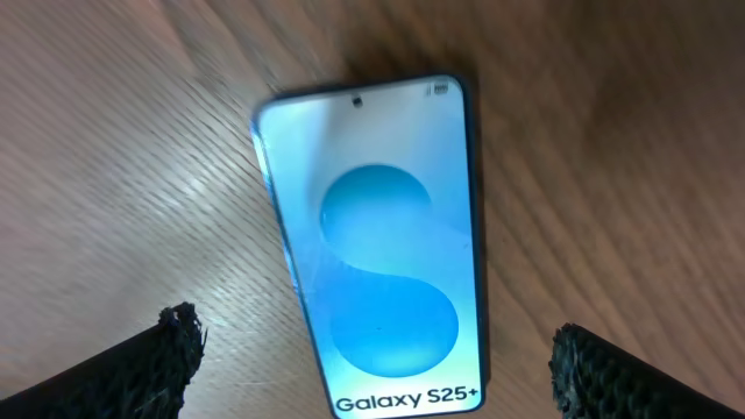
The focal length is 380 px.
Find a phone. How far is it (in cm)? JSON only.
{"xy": [366, 147], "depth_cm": 13.4}
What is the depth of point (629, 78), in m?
0.134
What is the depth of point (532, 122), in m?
0.139
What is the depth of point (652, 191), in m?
0.150
